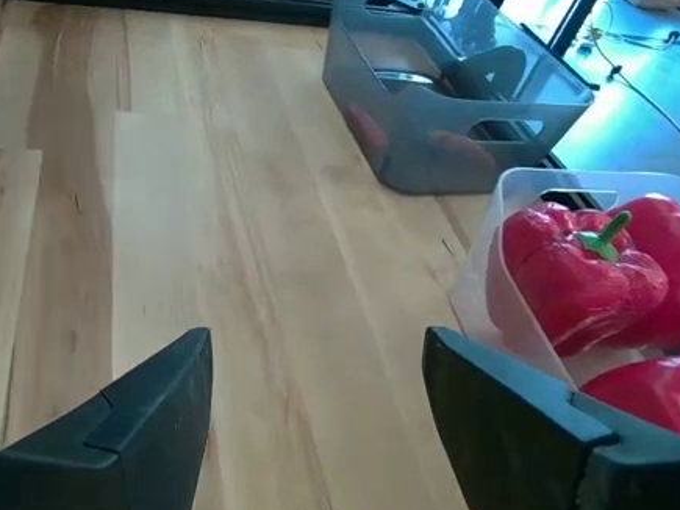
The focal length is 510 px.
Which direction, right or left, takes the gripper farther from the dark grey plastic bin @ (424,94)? left
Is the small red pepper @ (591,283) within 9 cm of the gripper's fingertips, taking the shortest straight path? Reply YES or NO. NO
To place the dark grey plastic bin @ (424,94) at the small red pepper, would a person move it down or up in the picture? down
